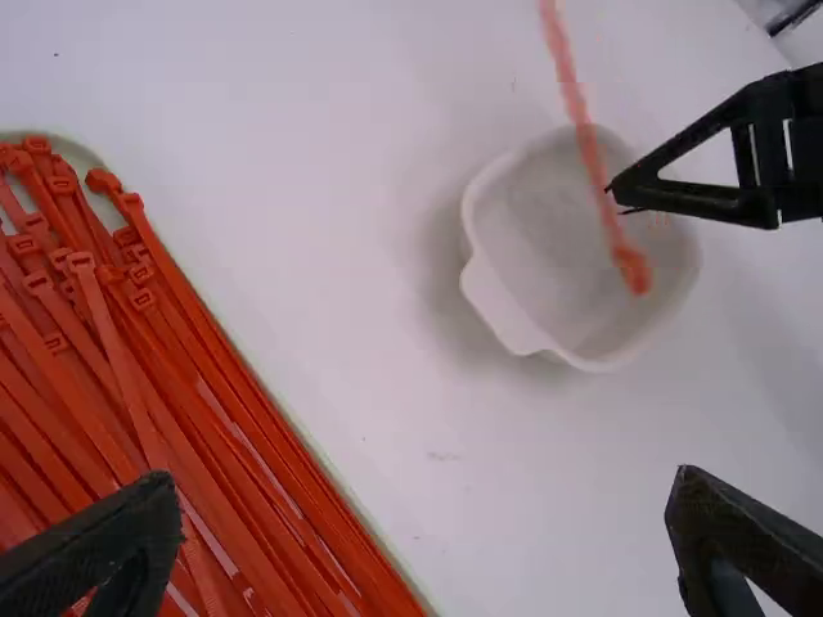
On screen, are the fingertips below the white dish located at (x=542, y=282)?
yes

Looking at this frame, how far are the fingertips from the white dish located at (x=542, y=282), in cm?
26.6

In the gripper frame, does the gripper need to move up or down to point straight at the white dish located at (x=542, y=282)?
down

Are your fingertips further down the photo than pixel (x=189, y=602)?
no

